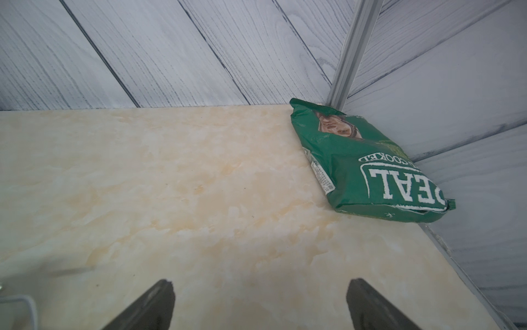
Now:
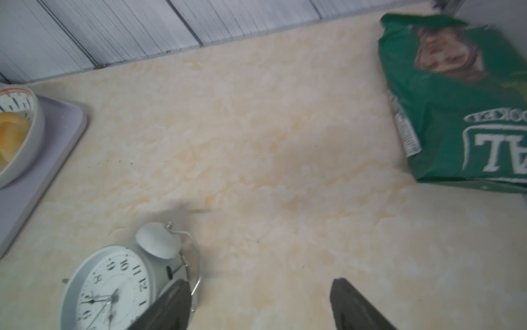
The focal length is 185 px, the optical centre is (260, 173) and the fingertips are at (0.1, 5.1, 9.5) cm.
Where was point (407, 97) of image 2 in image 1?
[317, 150]
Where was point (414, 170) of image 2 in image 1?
[333, 203]
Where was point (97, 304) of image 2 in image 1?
out of view
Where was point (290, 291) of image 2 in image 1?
out of view
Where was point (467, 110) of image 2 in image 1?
[359, 155]
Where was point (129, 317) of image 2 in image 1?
out of view
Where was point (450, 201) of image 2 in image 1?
[369, 233]
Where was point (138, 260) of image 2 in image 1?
out of view
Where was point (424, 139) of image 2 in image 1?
[335, 178]
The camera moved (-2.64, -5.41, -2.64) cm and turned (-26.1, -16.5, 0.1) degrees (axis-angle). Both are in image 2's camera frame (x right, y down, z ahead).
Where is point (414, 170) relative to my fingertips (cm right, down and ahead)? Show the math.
Match in image 1: (333, 203)
Lens distortion: small
Without the rotation = (333, 203) rotated by (26.1, 16.5, -0.1) degrees = (410, 114)
Shift in y = 114 − 170 = -56 px
Pixels from centre = 114 − 173 = -59 px
Depth = (focal length × move down − pixels from centre × move ahead) ÷ shift = (185 × (-5.41) − (-59) × (-2.64)) ÷ (-56) = (-1000.85 − 155.76) ÷ (-56) = -1156.61 ÷ (-56) = 20.7 cm
Right of the camera = (x − centre x) × depth ÷ focal length = (414 − 260) × 20.7 ÷ 185 = 17.2 cm
Down from the camera = (y − centre y) × depth ÷ focal length = (170 − 173) × 20.7 ÷ 185 = -0.3 cm
From the fingertips = (right, down, depth) − fingertips = (17.2, -0.3, 20.7) − (0.1, 5.1, 9.5) = (17.1, -5.4, 11.2) cm
Between the fingers? no
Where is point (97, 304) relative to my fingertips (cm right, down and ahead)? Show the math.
Match in image 1: out of view, so can't triangulate
Depth ≈ 17.7 cm
Right of the camera ≈ -15.8 cm
Down from the camera ≈ 11.6 cm
From the fingertips = (right, down, depth) − fingertips = (-15.8, 11.6, 17.7) − (0.1, 5.1, 9.5) = (-15.9, 6.5, 8.2) cm
Between the fingers? no
